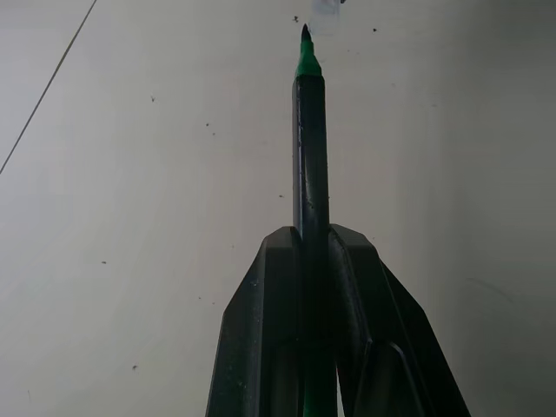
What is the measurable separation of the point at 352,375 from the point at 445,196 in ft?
0.30

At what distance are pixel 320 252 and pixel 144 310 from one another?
9.2 cm

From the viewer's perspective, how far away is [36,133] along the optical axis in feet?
0.69

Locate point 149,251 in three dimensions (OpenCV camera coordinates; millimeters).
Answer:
(-57, 19, 152)

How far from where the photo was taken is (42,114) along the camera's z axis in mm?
217

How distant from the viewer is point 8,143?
0.20 m

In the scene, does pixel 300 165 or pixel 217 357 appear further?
pixel 300 165

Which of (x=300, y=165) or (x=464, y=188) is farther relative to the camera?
(x=464, y=188)

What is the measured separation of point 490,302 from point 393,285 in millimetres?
62

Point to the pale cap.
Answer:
[326,13]

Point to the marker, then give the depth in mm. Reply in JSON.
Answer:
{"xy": [310, 156], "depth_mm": 90}

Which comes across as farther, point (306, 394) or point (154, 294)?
point (154, 294)

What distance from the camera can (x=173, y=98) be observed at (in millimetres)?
190

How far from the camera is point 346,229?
8.7cm

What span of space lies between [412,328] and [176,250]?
0.11 metres

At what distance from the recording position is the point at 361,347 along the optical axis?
6.2 cm

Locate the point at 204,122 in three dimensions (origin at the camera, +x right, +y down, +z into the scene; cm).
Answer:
(-3.8, -4.5, 17.7)

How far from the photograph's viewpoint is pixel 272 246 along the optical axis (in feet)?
0.25

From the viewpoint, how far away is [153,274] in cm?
14.7
